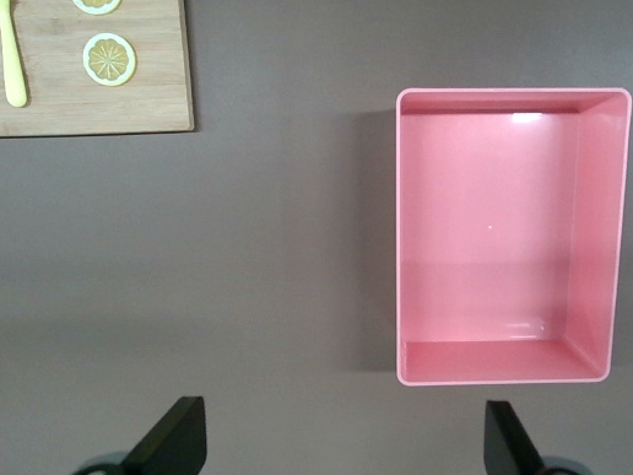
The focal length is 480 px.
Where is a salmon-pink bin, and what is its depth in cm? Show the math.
Pixel: (513, 173)
Opposite edges: (396, 236), (620, 236)
Size in the image = 620 - 396 = 224 px
Real size ~ 25.7 cm
Depth = focal length * real size / size in the image = 480 * 25.7 / 224 = 55.1 cm
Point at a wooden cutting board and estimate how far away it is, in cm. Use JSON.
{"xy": [68, 104], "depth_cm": 56.2}
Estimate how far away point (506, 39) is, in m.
0.565
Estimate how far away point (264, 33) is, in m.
0.561
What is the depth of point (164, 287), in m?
0.613
